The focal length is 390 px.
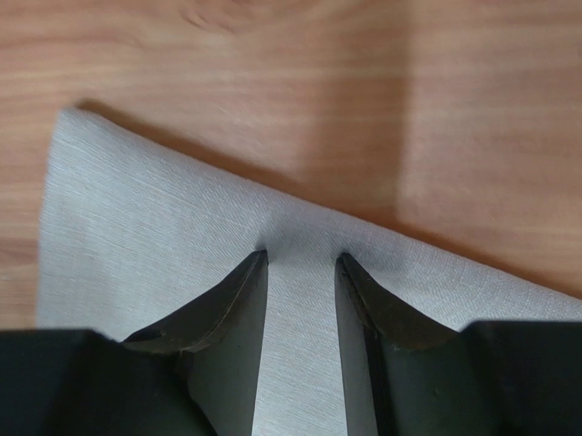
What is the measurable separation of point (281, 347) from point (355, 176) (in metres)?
0.092

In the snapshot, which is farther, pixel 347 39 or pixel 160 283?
pixel 160 283

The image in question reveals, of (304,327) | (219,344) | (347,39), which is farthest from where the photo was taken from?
(304,327)

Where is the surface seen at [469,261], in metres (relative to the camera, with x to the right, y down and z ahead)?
(0.069, 0.017, 0.148)

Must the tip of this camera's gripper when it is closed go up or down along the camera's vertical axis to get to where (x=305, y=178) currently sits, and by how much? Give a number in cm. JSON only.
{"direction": "up", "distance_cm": 3.1}

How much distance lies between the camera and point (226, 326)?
85 mm

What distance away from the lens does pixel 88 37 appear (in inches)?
5.39

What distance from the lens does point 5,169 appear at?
0.550 feet

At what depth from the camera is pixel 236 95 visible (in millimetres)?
137

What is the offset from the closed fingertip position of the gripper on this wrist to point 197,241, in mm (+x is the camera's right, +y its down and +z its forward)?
(-42, -7, 15)

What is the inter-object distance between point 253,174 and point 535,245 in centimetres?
10.9

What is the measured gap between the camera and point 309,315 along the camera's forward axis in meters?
0.174

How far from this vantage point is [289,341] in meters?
0.183

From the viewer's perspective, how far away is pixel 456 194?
0.456 feet

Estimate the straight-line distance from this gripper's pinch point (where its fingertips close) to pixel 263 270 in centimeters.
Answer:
1.4

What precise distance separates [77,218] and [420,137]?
0.478ft

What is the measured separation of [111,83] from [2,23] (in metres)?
0.043

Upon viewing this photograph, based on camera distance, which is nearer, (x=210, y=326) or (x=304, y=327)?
(x=210, y=326)

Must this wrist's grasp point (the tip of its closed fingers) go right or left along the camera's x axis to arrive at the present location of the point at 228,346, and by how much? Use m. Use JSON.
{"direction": "left", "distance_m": 0.017}

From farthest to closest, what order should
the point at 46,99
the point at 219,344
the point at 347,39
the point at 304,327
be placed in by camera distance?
the point at 304,327, the point at 46,99, the point at 347,39, the point at 219,344

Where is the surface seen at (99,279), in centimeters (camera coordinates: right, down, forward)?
(-9.0, 2.9, 18.6)

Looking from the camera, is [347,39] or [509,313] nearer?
[347,39]

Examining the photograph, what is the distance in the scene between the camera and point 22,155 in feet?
0.536

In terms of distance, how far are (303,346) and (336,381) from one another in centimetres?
2.5

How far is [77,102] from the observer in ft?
0.488

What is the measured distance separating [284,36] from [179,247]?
0.094m

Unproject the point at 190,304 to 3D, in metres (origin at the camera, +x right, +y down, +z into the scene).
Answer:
(-0.025, 0.021, 0.096)
